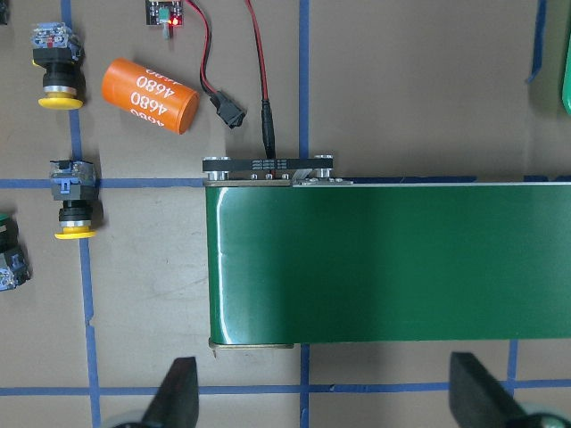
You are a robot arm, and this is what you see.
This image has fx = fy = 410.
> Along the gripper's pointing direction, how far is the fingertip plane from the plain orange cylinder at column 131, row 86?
24.1 centimetres
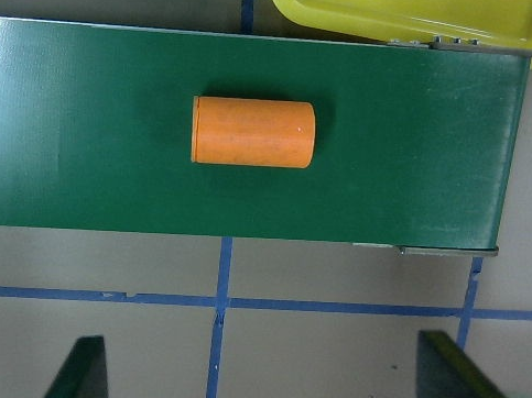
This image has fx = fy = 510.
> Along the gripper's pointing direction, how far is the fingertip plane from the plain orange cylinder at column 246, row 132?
17.9 centimetres
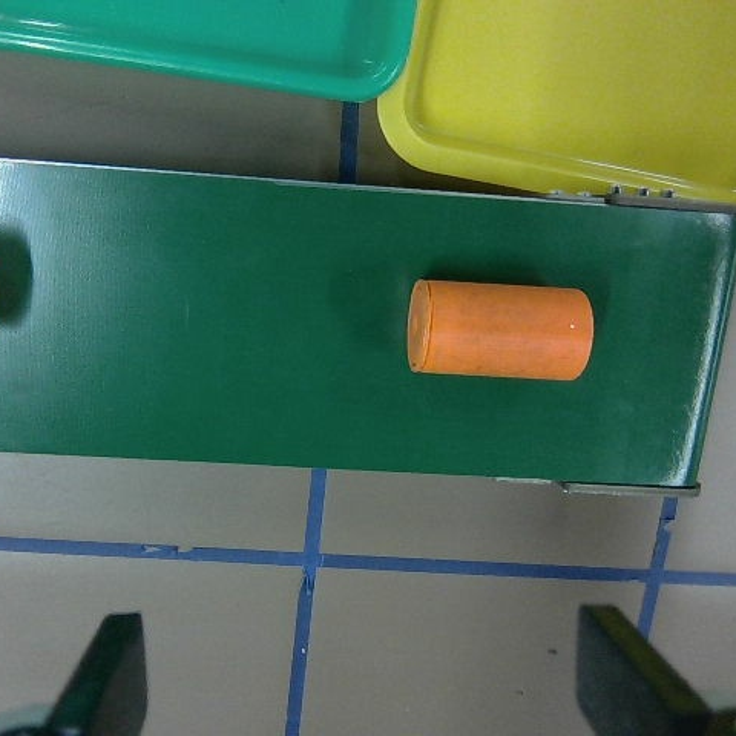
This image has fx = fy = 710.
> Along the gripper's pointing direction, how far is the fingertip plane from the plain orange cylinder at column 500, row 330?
18.6 centimetres
